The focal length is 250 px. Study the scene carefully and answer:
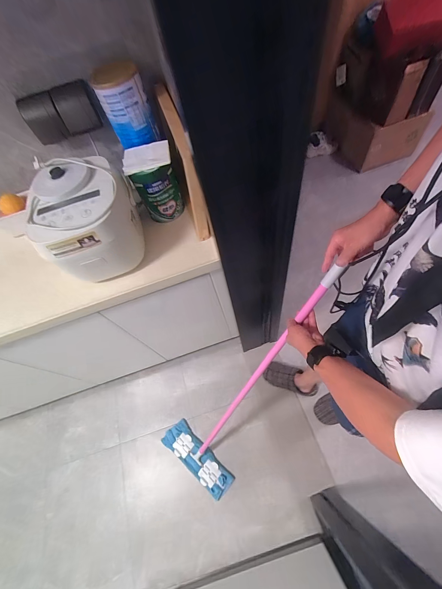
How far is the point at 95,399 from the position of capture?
144.2 cm

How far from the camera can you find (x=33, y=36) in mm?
627

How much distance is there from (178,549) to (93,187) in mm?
1418

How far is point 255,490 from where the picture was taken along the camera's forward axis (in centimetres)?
111.9

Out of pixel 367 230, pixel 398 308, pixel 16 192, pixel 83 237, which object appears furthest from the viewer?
pixel 16 192

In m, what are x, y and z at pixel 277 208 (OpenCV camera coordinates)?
(0.191, -0.290, 0.847)

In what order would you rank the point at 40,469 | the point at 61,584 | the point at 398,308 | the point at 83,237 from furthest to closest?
the point at 40,469 → the point at 61,584 → the point at 83,237 → the point at 398,308

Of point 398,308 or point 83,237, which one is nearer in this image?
point 398,308

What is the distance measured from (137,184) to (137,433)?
1230 mm

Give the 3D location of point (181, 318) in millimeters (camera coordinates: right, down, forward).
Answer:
(-190, 115, 1222)

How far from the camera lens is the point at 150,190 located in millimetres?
740

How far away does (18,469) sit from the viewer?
4.461 ft

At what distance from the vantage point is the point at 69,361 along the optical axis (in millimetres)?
1124

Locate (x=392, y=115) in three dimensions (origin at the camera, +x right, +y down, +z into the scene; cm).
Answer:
(109.3, -114.3, 161.5)

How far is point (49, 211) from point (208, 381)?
3.565ft

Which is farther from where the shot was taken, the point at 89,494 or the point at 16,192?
the point at 89,494

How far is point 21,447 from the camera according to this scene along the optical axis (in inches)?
55.24

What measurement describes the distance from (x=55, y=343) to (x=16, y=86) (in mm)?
826

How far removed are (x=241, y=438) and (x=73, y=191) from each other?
122.0 cm

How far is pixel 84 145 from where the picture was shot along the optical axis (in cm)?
85.2

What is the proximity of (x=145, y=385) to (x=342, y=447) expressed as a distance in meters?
1.039

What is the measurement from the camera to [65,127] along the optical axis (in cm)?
76.3
